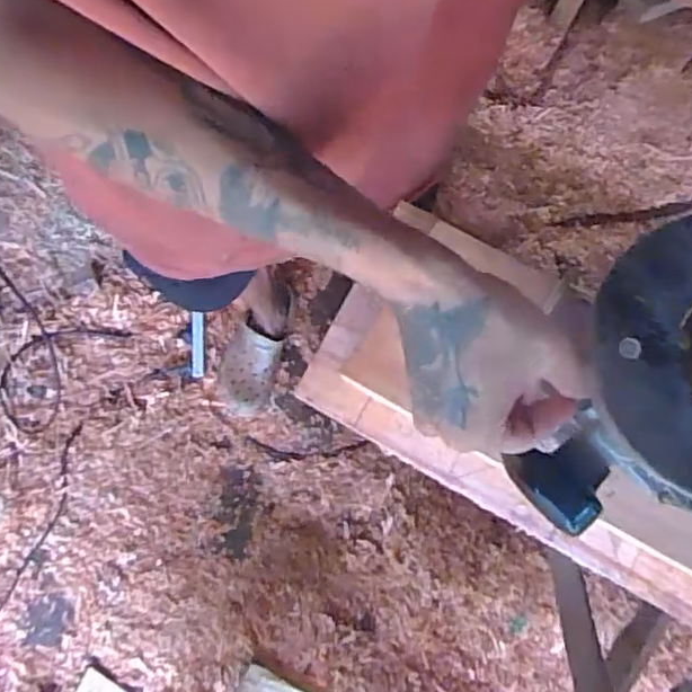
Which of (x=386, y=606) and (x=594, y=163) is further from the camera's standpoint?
(x=594, y=163)

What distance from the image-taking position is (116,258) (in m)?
1.466

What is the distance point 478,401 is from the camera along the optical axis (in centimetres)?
35.7

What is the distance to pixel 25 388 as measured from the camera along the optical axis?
1364 mm

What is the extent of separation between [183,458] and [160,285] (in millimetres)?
689

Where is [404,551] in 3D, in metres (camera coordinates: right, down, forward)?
(0.111, 0.388, 1.294)

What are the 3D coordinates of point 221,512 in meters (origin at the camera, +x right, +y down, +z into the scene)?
(-0.253, 0.336, 1.384)

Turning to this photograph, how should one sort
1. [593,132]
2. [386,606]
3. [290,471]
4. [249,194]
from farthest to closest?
[593,132]
[290,471]
[386,606]
[249,194]

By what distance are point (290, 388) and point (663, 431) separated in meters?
1.113

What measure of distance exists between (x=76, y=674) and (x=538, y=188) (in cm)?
139.2

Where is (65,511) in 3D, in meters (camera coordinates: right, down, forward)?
(-0.565, 0.331, 1.373)

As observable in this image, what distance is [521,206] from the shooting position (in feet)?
4.947

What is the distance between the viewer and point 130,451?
4.560 feet

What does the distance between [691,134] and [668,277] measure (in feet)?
4.658

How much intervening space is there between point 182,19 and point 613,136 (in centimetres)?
152.2

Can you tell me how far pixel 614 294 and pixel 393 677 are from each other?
1053 mm

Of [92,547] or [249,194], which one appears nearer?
[249,194]

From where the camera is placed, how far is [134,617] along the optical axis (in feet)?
4.403

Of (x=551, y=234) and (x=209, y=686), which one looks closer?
(x=209, y=686)

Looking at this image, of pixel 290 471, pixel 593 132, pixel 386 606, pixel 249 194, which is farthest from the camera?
pixel 593 132

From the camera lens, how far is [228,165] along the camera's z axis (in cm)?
31.8

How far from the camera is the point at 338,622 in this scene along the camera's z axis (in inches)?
50.54

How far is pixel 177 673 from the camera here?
1318mm
